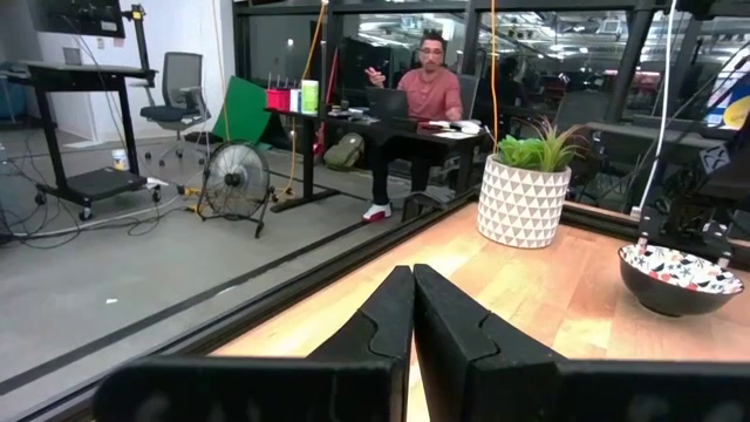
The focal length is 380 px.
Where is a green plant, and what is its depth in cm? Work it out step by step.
Pixel: (545, 152)
Edge pixels: (504, 138), (577, 150)
Apparent size = sqrt((577 - 504)^2 + (150 - 138)^2) = 74 px
True size ≈ 11.3 cm
Distance from the camera = focal length * true size / apparent size = 380 * 11.3 / 74 = 58.0 cm
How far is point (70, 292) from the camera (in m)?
1.732
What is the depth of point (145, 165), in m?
3.502
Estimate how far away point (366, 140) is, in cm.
350.1
